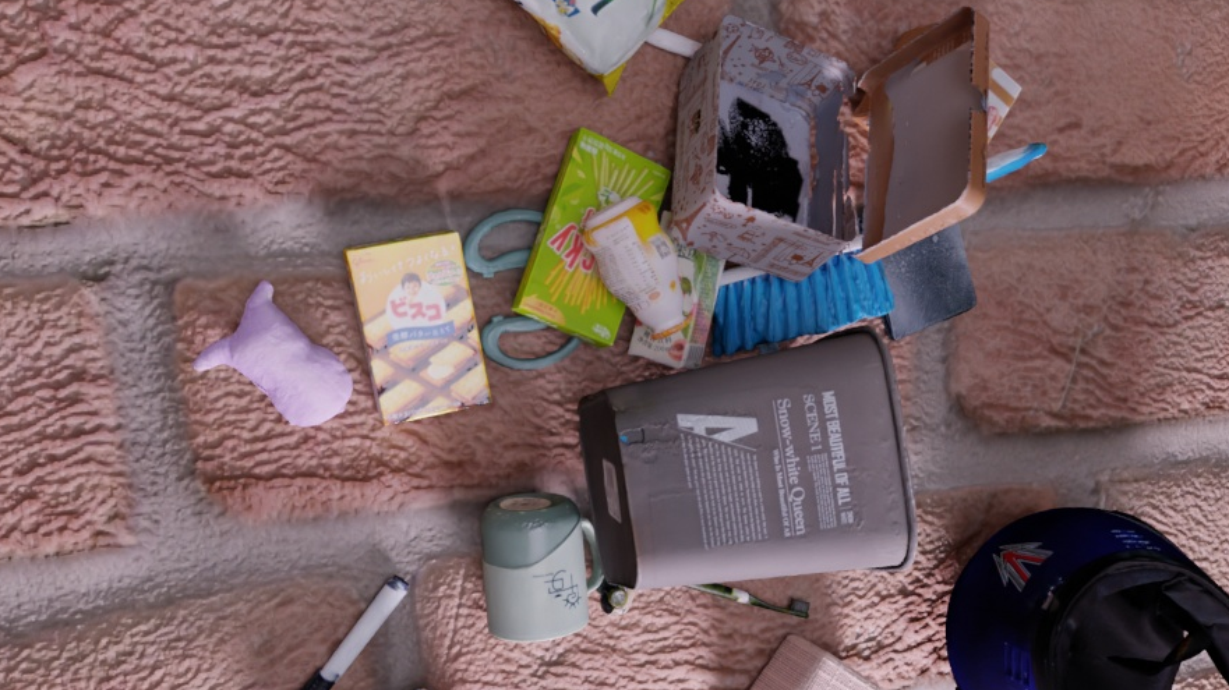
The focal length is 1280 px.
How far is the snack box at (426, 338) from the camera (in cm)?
100.3
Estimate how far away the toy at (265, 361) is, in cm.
96.7
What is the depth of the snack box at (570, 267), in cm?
102.9
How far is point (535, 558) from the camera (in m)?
1.016
